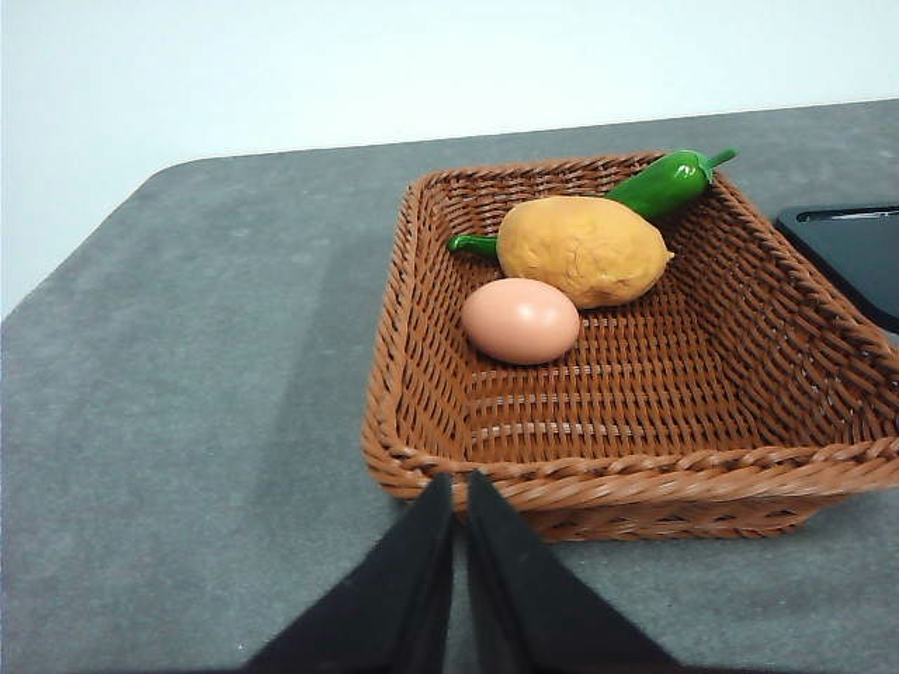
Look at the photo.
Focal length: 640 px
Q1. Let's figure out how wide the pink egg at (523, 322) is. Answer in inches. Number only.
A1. 2.3

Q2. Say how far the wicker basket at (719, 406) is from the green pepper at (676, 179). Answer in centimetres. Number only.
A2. 14.9

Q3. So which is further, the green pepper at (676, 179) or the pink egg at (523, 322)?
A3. green pepper

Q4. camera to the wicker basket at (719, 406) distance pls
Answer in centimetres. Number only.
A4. 29.6

